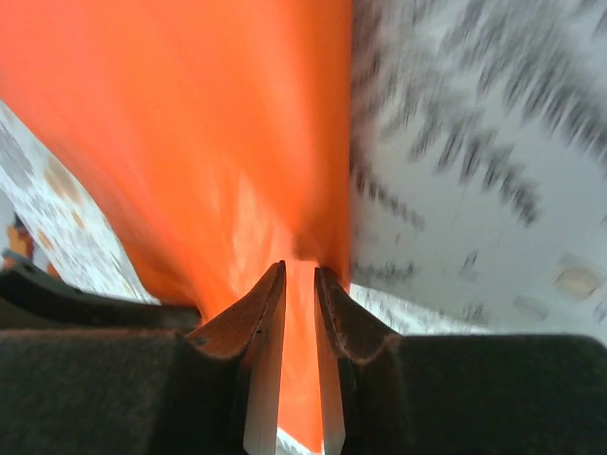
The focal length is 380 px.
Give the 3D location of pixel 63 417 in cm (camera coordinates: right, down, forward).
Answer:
(-1.9, 1.5, 3.0)

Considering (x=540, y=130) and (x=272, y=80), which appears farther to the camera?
(x=272, y=80)

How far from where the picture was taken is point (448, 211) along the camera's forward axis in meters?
0.102

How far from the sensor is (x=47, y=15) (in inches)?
6.70

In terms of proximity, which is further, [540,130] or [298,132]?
[298,132]

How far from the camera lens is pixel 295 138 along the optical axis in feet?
0.390

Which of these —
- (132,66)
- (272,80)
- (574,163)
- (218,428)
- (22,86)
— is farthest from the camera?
(22,86)

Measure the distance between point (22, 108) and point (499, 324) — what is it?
28.2cm

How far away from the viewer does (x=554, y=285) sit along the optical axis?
0.309ft

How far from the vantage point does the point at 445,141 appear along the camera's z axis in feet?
0.302

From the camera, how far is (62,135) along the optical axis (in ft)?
0.748

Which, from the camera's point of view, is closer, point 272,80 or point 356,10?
point 356,10

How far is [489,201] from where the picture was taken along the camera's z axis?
93 mm

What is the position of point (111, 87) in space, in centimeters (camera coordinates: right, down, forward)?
(-8.8, -6.4, 17.4)

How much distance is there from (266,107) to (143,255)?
0.186 meters

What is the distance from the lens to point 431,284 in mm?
120

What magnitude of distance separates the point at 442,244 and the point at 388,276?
2.6cm

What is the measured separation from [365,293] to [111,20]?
145 mm

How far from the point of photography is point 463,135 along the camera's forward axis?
89 mm

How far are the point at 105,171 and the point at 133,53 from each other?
97 mm

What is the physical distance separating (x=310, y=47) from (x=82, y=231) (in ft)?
1.183

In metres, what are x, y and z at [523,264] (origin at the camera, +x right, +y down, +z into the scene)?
(0.056, 0.009, 0.096)

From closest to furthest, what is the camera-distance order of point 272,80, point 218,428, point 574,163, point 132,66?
point 218,428 < point 574,163 < point 272,80 < point 132,66
